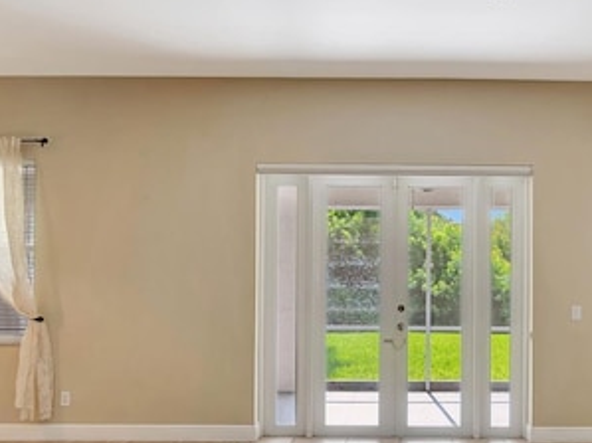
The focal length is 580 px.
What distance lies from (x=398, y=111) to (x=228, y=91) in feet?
4.88

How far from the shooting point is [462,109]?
4.98 meters

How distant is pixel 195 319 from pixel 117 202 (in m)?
1.21

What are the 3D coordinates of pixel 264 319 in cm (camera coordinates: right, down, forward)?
(-26, 89, 524)

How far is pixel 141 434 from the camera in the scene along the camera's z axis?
512 cm

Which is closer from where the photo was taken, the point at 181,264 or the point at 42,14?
the point at 42,14

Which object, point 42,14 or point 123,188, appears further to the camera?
point 123,188

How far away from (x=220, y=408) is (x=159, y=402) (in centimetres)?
53

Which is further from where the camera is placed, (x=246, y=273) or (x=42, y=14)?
(x=246, y=273)

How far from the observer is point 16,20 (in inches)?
171

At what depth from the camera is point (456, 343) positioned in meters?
4.95

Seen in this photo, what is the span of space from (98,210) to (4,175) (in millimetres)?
797

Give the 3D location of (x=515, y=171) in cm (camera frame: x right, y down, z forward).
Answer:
(192, -44, 485)

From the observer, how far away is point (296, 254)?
207 inches

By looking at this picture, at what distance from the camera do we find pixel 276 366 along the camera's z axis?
521 cm

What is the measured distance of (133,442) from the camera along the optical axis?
5.08 meters

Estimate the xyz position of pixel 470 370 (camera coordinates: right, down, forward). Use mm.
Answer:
(1557, 1337, 4908)

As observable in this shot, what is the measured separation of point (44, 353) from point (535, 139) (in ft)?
15.0

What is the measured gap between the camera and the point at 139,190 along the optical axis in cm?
536

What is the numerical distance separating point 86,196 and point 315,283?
6.91 ft

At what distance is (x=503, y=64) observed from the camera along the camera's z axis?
4575mm
